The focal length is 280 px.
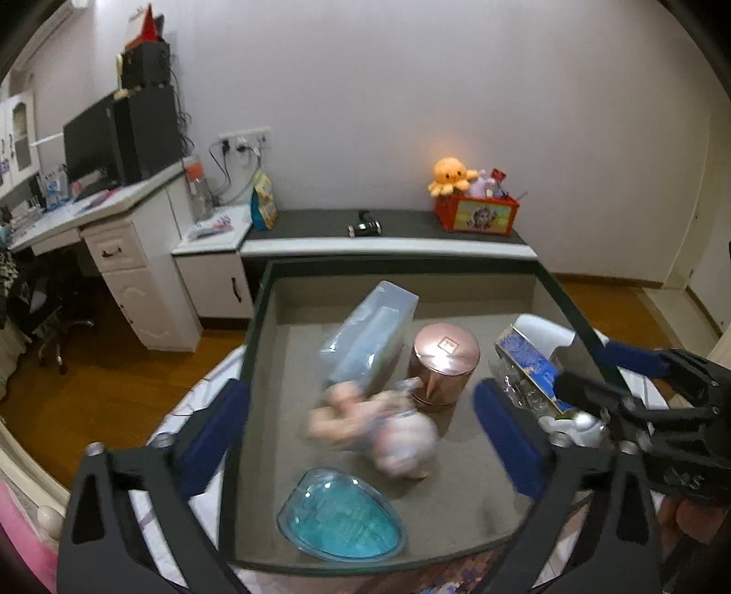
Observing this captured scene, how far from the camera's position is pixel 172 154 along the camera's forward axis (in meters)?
0.863

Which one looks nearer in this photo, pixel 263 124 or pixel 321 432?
pixel 321 432

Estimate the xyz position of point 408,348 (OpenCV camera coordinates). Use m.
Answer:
(0.043, 0.042, 0.241)

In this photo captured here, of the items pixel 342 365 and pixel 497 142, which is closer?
pixel 342 365

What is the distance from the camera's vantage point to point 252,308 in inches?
43.91

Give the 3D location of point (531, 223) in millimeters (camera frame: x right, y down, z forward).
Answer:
(945, -423, 1292)

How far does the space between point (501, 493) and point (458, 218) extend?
1.072 meters

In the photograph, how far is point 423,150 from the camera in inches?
42.13

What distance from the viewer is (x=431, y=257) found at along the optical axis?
0.257 meters

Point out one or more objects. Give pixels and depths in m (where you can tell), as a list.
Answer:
- red toy box [475, 213]: 1.039 m
- clear plastic box [370, 338]
- dark-rimmed tray [256, 329]: 0.189 m
- blue heart-shaped dish [343, 521]
- white desk [114, 220]
- low dark-topped cabinet [389, 229]: 1.084 m

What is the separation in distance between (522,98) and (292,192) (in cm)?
116.9

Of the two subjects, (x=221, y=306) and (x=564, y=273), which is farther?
(x=564, y=273)

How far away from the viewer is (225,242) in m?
0.938

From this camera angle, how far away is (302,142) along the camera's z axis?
103.5cm

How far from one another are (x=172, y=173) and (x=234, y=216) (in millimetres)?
337

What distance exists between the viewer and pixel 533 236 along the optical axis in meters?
1.342

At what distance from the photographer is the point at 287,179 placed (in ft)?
3.727

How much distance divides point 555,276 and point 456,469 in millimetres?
1847
